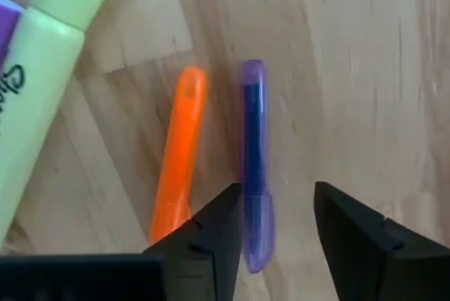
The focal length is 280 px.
Width of the purple highlighter seen at (256, 197) please. Answer: about 0.4 in
wondering how long the purple highlighter seen at (256, 197) is Answer: about 3.5 in
I need to know which of the green marker and the purple highlighter seen at (256, 197) is farther from the camera. Answer: the purple highlighter
